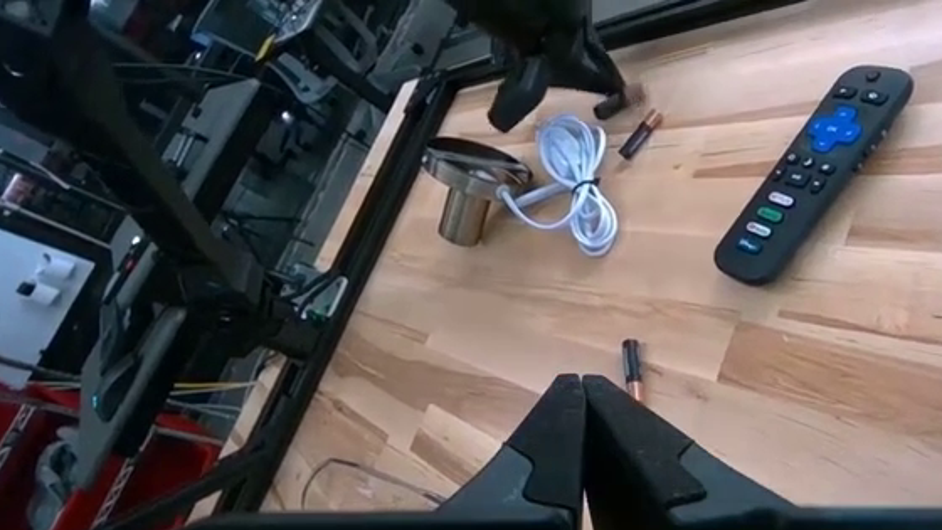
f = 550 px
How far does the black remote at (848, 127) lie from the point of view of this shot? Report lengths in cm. Close to 29.8 cm.
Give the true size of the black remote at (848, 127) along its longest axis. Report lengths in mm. I'd guess 142 mm.
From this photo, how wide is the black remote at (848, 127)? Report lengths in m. The black remote at (848, 127): about 0.039 m.
